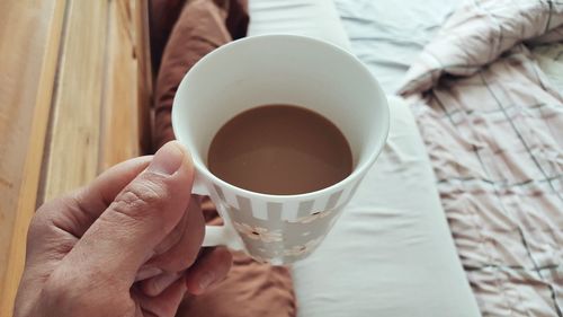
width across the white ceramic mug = 9 centimetres
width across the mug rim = 8 centimetres
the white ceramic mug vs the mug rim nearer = the mug rim
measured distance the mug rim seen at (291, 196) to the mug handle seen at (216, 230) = 9 centimetres
